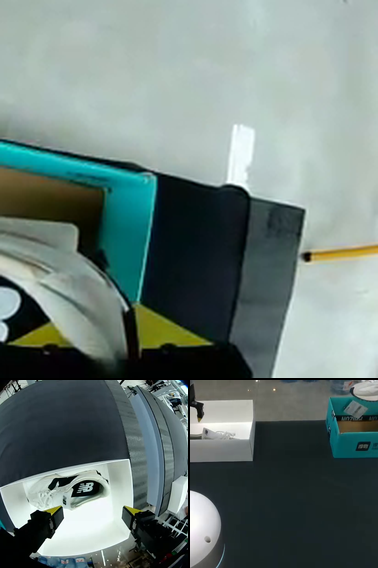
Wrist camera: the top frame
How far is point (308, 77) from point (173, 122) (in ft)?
2.375

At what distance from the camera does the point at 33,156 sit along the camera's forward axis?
263 millimetres

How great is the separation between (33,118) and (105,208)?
838 mm

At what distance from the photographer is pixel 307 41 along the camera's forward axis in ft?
5.409

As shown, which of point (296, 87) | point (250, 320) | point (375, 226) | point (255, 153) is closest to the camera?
point (250, 320)

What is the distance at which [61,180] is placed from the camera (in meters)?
0.406

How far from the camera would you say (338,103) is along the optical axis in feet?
5.596

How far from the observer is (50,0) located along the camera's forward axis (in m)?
1.151

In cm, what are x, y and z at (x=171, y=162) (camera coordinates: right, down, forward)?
(-5.9, -9.1, 131.5)

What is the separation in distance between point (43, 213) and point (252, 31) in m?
1.373

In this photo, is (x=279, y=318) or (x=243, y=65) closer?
(x=279, y=318)

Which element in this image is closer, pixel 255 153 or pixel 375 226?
pixel 255 153

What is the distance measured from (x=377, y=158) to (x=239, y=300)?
1609 millimetres

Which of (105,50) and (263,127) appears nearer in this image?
(105,50)

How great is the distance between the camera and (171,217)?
0.473 meters

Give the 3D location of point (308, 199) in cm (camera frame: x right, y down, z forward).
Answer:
(51.3, 4.7, 158.5)

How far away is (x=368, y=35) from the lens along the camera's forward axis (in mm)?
1878

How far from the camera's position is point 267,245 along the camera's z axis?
21.10 inches

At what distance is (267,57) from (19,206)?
1.378 m

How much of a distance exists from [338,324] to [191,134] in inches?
44.36

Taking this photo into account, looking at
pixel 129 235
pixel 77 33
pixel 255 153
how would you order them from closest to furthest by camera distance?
pixel 129 235 < pixel 77 33 < pixel 255 153

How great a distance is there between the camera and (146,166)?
1.272 metres

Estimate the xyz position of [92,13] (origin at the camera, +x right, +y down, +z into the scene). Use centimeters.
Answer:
(-31.9, -61.3, 121.6)
